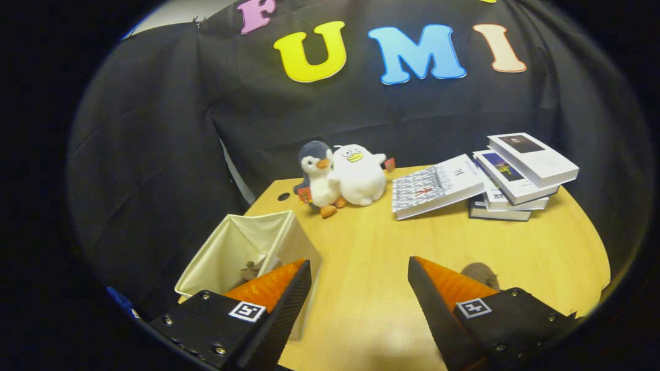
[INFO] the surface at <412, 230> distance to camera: 43.6 centimetres
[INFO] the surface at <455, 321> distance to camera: 5.4 centimetres
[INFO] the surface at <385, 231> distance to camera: 46.5 centimetres
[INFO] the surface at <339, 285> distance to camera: 37.2 centimetres
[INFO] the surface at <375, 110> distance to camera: 73.4 centimetres
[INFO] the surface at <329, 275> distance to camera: 40.3 centimetres
